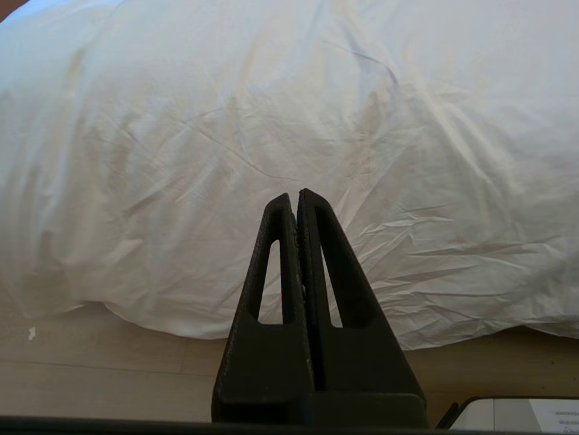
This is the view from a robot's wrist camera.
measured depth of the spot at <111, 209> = 478 mm.
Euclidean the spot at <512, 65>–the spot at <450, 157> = 115 mm.
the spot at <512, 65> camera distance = 423 mm.
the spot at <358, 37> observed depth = 443 mm.
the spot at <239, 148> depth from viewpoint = 436 mm.
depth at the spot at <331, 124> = 426 mm.
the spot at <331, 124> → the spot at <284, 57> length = 93 mm.
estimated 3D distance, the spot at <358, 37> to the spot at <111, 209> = 353 mm.
